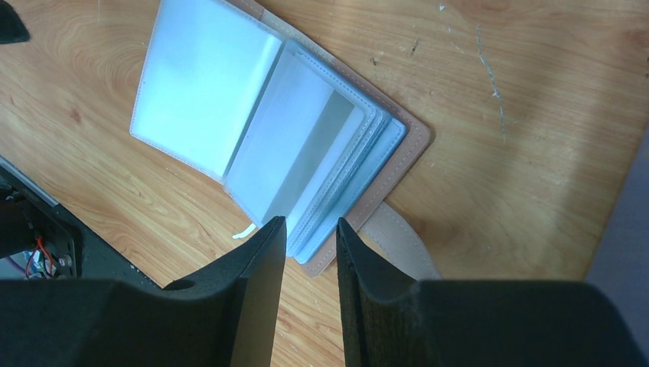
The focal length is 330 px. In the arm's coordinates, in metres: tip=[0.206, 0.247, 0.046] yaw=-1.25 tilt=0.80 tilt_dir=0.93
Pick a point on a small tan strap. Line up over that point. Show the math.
Small tan strap: pixel (386, 227)
Going straight down, the gripper lands at: (329, 213)
Offset right in the image ≈ 0.025 m
Offset up in the image ≈ -0.007 m
Image right, in the arm's axes = (cos(yaw), sin(yaw)) = (cos(-1.25), sin(-1.25)) = (0.315, -0.949)
Image up, in the arm's axes = (-sin(yaw), cos(yaw)) = (0.949, 0.315)
Move = offset right × image right + offset up × image up = 0.025 × (0.315, -0.949) + (-0.007) × (0.949, 0.315) = (0.001, -0.026) m
Target = tip + move = (0.206, 0.247) + (0.001, -0.026) = (0.207, 0.221) m
Length of the move = √(0.001² + (-0.026)²) = 0.026 m
Lined up already (within 0.02 m)? 0.026 ≥ 0.02, so no
